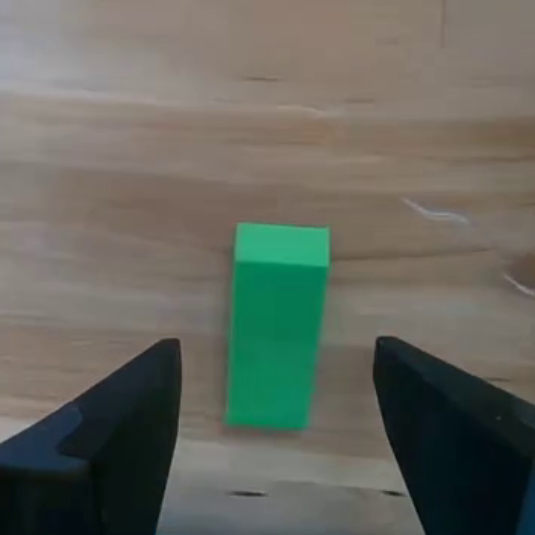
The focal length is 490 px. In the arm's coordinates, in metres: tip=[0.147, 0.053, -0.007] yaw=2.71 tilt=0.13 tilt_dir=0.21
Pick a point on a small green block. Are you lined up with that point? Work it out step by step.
Small green block: at (281, 250)
Spot straight below the gripper: (286, 350)
Gap right in the image: about -0.002 m
Gap up in the image: about 0.024 m
Image right, in the arm's axes = (cos(yaw), sin(yaw)) = (cos(2.71), sin(2.71)) = (-0.908, 0.418)
Image up, in the arm's axes = (-sin(yaw), cos(yaw)) = (-0.418, -0.908)
Move = gap right * image right + gap up * image up = -0.002 * (-0.908, 0.418) + 0.024 * (-0.418, -0.908) = (-0.008, -0.023) m
Goal = tip + move = (0.147, 0.053) + (-0.008, -0.023) = (0.139, 0.030) m
Length of the move = sqrt((-0.008)^2 + (-0.023)^2) = 0.024 m
Lined up (within 0.02 m)? 0.024 >= 0.02, so no
